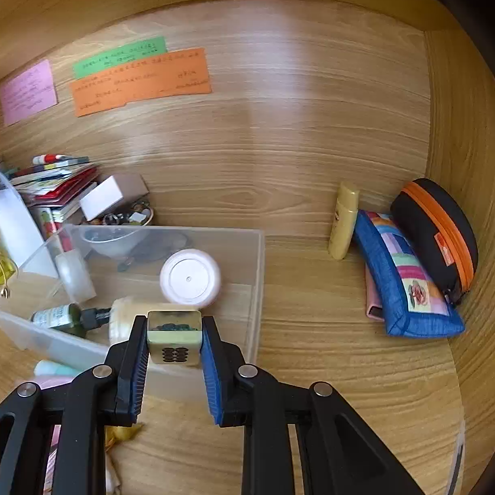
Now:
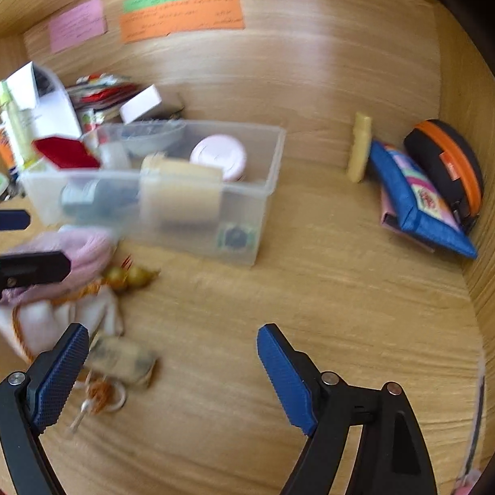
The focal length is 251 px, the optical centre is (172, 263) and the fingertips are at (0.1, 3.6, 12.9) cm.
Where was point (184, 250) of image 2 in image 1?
[164, 397]
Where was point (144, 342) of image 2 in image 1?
[140, 491]
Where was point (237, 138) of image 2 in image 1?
[209, 254]
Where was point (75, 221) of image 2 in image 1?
[51, 355]
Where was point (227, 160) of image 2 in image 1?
[200, 282]
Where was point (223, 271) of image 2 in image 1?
[205, 417]
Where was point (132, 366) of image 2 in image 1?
out of view
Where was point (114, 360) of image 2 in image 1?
out of view
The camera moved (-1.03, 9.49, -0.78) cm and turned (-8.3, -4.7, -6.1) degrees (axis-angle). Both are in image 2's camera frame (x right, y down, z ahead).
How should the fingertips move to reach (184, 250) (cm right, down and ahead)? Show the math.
In image 1: (164, 397)
Lens distortion: too large to triangulate
Estimated depth ≈ 21.4 cm
Right of the camera = (x − centre x) × depth / focal length = (184 − 172) × 21.4 / 251 = 1.0 cm
Down from the camera = (y − centre y) × depth / focal length = (250 − 263) × 21.4 / 251 = -1.1 cm
Offset = (right, down, depth) − fingertips = (1.0, -1.1, 21.4) − (0.1, 3.6, 12.9) = (0.9, -4.7, 8.5) cm
Between the fingers? no
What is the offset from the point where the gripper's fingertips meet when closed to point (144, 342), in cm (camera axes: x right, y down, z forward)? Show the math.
In image 1: (140, 491)
Lens distortion: too large to triangulate
Estimated depth ≈ 16.1 cm
Right of the camera ≈ -1.9 cm
Down from the camera ≈ 5.3 cm
Offset = (right, down, depth) − fingertips = (-1.9, 5.3, 16.1) − (0.1, 3.6, 12.9) = (-2.0, 1.7, 3.2) cm
Between the fingers? no
